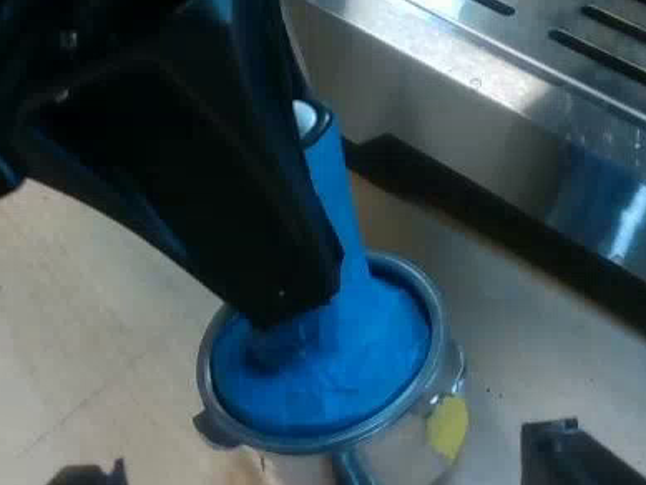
Q: Say the depth of the yellow sticker at (445, 427). Report lengths in cm. Return JSON.
A: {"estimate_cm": 22.4}
Q: closer to camera: the surface at (392, 135) or the holder at (279, 475)? Return JSON.
A: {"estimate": "holder at (279, 475)"}
Q: Looking at this photo, what's the depth of the espresso machine at (625, 206)? Report lengths in cm. Return JSON.
A: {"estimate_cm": 25.7}
